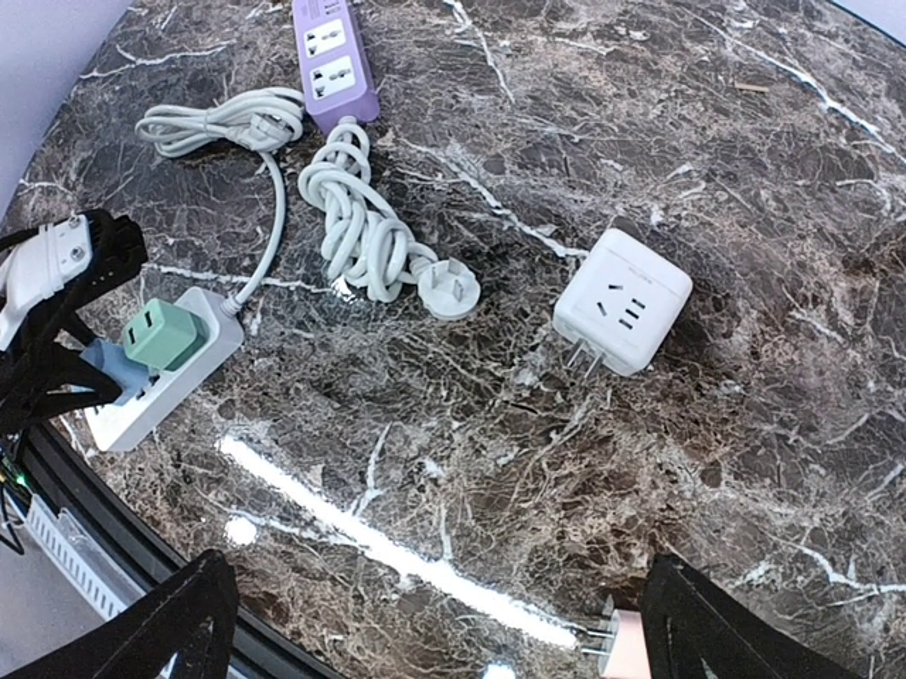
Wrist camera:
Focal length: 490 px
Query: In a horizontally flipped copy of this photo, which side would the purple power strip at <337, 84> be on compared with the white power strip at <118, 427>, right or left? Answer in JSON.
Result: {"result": "left"}
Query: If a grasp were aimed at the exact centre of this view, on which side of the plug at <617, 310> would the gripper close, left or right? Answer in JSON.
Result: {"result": "left"}
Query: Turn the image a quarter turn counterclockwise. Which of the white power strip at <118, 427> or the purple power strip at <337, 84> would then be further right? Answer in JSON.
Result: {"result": "the white power strip"}
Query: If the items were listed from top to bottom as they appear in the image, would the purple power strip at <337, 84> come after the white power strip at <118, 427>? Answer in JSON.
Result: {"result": "no"}
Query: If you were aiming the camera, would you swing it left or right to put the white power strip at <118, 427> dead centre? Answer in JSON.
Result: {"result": "left"}
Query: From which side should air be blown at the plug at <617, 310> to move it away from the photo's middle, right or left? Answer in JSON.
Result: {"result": "left"}
